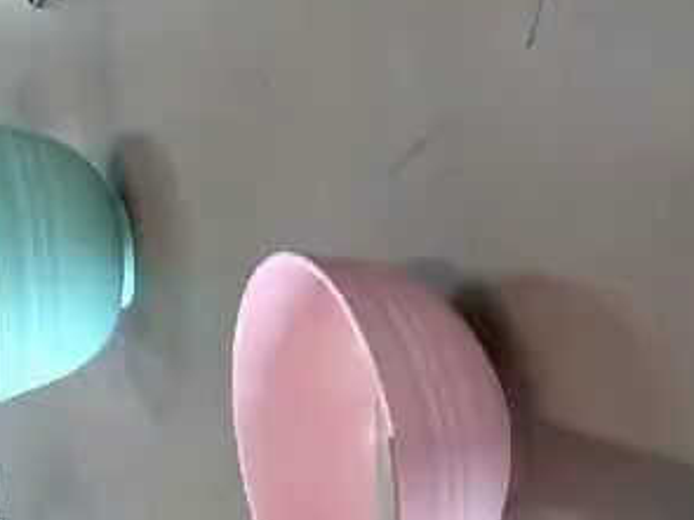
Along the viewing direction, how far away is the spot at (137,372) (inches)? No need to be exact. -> 28 in.
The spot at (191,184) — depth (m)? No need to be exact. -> 0.54 m.
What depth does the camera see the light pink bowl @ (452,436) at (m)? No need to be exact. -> 0.24 m.
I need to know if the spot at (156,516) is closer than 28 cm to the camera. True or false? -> False.
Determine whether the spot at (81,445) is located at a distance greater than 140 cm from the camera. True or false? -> False.
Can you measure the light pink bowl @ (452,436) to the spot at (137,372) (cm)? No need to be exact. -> 51 cm.
